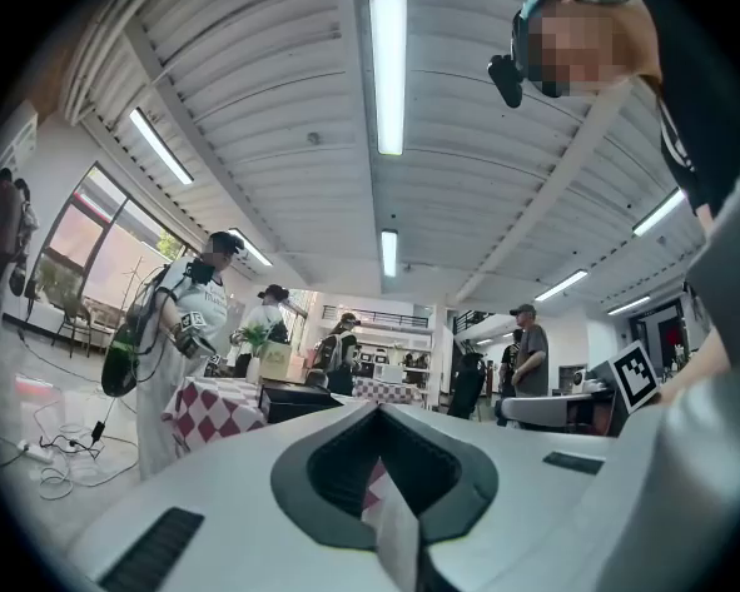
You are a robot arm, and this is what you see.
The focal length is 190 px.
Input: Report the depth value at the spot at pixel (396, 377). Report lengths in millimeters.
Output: Looks like 2490 mm.
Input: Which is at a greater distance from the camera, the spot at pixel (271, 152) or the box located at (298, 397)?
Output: The spot at pixel (271, 152) is farther.
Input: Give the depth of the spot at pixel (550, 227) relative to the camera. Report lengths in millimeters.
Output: It's 1928 mm away.
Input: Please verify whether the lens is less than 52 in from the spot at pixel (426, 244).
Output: no
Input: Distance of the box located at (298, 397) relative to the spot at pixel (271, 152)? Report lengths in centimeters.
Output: Roughly 250.1 cm.
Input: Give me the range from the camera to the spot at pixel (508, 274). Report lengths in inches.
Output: About 125.7 in.
